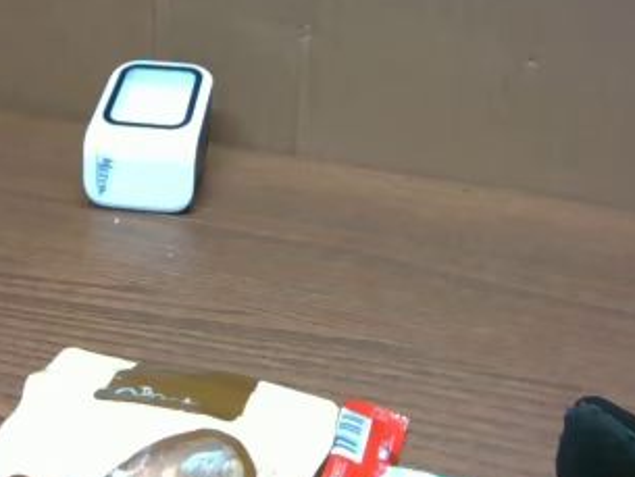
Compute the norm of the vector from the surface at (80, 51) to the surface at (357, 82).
Approx. 28.6 cm
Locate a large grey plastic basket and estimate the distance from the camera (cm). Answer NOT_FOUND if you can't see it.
NOT_FOUND
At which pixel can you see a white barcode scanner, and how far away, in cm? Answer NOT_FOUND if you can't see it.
(148, 138), 50.1 cm
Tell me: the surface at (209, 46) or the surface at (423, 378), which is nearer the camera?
The surface at (423, 378)
